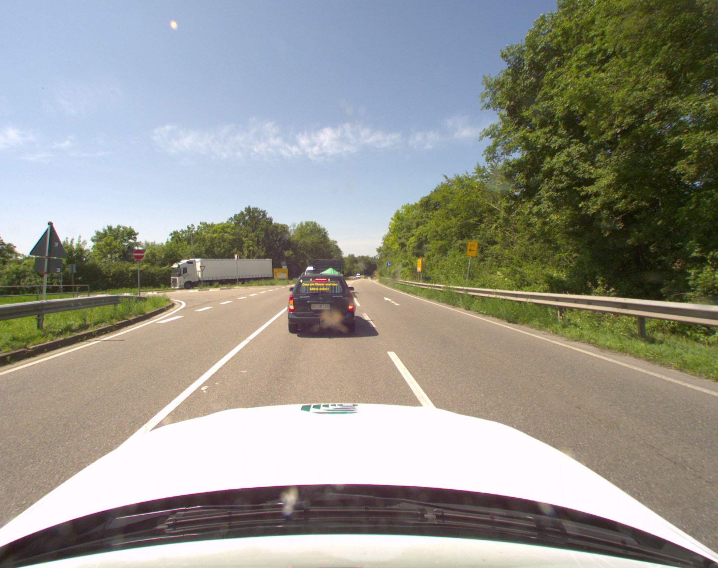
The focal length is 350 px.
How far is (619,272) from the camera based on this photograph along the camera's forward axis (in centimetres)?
1466

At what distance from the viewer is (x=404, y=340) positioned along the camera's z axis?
303 inches

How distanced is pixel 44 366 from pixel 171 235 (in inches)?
2338

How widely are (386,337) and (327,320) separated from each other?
4.57ft

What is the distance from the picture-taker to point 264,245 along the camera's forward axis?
221 ft

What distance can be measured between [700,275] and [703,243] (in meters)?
1.24

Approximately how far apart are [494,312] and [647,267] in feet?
27.8

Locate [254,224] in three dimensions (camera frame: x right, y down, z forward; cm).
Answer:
(-2168, -1203, 6961)

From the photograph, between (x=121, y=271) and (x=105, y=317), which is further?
(x=121, y=271)

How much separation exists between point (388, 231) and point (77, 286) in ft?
163

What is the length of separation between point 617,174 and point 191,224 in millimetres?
61074

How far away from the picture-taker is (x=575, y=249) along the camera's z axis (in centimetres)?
1539

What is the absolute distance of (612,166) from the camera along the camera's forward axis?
9.72m

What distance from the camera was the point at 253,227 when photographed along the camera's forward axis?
70.2 meters

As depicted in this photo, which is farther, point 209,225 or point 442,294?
point 209,225

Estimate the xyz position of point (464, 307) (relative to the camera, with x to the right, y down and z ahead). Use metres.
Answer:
(4.00, 0.89, 14.18)

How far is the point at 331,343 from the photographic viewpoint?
753 centimetres

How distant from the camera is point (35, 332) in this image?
7.05 m

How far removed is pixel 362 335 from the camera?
8.16 meters

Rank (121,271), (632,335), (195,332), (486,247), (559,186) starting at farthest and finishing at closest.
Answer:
(121,271)
(486,247)
(559,186)
(195,332)
(632,335)

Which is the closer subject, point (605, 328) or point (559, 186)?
point (605, 328)

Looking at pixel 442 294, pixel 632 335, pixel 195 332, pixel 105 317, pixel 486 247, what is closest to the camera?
pixel 632 335

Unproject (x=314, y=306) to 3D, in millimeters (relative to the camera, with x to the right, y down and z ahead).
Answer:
(-1057, 502, 8030)
